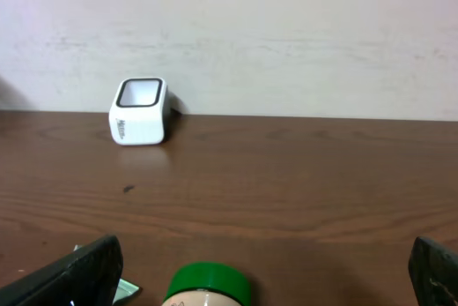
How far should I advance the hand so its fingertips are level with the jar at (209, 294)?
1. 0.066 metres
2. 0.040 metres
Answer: 1
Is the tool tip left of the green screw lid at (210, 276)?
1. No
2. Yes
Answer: 1
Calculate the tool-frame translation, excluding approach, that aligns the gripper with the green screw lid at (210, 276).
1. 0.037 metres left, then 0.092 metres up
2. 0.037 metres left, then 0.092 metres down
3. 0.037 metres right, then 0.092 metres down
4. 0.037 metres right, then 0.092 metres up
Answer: 2
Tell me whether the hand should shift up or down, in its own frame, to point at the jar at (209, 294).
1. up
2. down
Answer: 2
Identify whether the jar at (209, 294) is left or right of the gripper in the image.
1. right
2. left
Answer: 2
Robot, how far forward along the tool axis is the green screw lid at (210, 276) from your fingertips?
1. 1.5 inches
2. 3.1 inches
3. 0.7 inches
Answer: 2
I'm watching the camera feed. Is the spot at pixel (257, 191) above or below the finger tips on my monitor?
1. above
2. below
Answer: 1
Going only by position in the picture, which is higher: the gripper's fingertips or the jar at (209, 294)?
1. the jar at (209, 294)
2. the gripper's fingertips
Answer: 2
